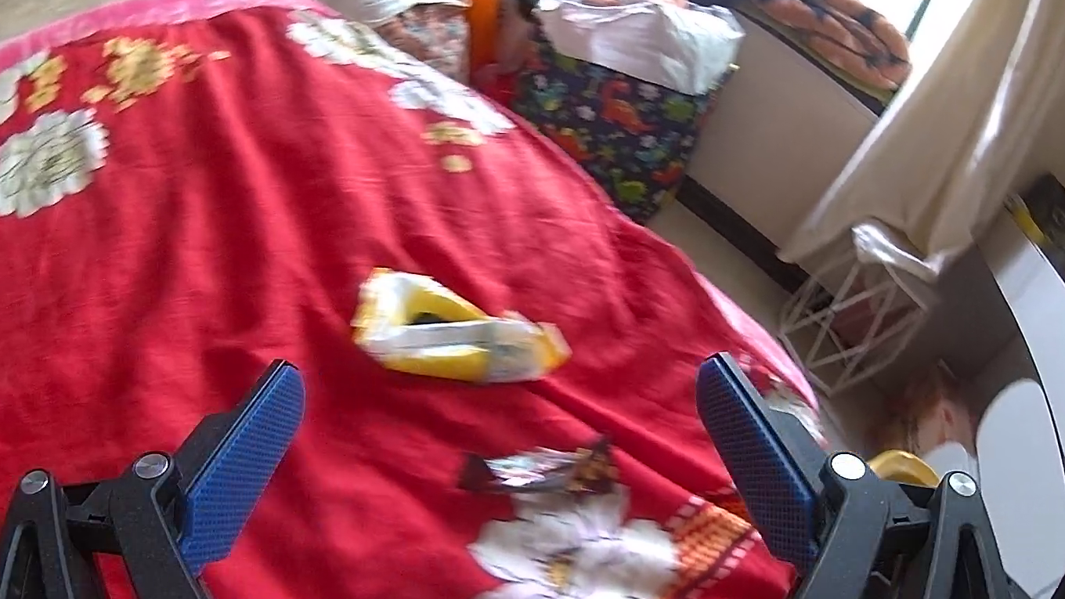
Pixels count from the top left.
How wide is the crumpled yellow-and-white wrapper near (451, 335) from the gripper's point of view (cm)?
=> 3.9 cm
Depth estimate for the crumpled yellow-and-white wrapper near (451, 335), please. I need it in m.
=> 0.222 m
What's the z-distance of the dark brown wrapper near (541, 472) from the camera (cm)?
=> 19.5 cm
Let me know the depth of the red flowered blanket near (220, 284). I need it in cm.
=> 20.7 cm
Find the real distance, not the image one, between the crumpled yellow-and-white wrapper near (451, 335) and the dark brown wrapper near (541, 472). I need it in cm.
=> 7.6 cm
